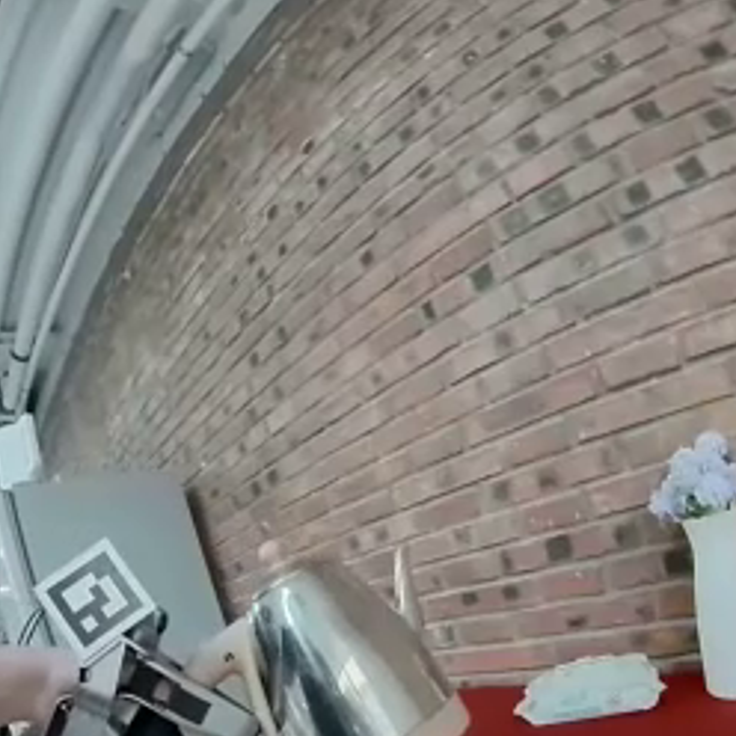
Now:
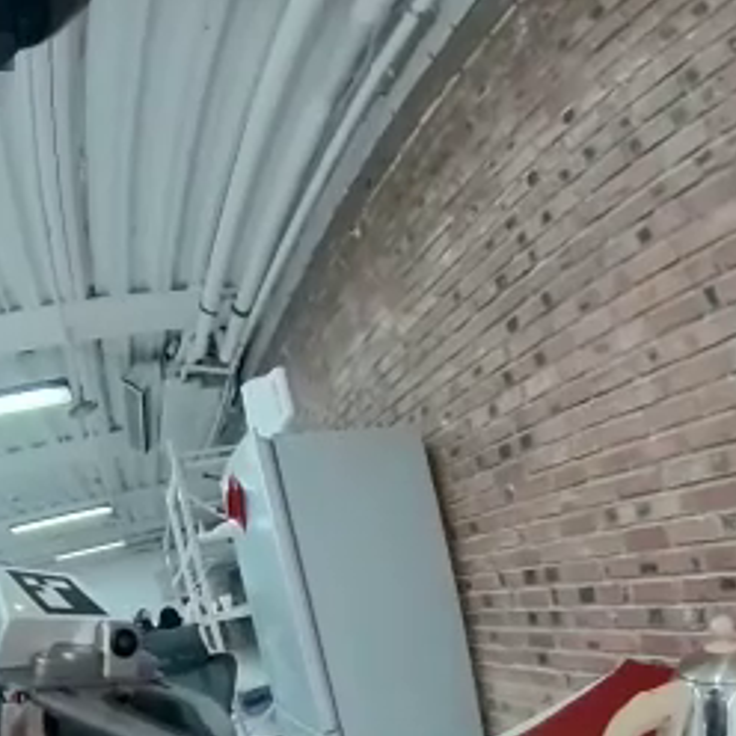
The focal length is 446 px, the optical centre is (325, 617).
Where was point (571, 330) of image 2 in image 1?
[304, 361]
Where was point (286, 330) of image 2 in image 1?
[69, 375]
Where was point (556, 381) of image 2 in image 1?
[293, 414]
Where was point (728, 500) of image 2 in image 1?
[459, 513]
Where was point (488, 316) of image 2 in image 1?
[234, 352]
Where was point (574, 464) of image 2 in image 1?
[316, 495]
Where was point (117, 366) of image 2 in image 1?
out of view
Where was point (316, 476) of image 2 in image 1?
[60, 527]
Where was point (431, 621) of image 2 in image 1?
hidden
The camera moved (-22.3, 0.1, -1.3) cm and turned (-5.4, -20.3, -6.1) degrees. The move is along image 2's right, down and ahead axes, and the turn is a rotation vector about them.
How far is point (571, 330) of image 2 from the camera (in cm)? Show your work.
In image 1: (304, 361)
Lens distortion: too large to triangulate
Depth by eye ≈ 83.8 cm
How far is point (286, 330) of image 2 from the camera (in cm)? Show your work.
In image 1: (69, 375)
Lens distortion: too large to triangulate
Depth by eye ≈ 217.7 cm
